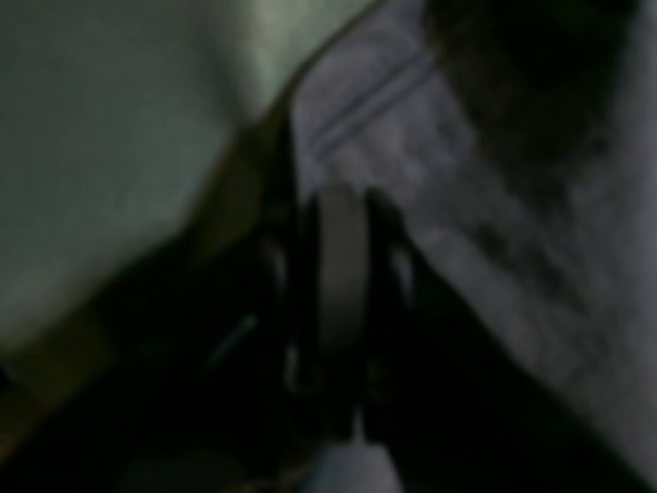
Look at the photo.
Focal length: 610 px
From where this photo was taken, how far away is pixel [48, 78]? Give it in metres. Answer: 0.102 metres
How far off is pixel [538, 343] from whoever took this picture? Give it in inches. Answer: 5.0 inches
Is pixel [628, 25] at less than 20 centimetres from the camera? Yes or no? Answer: yes
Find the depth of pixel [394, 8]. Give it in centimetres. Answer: 11.5 centimetres
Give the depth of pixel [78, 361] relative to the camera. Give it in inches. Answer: 4.2 inches
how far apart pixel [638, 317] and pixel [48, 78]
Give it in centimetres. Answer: 12.4 centimetres
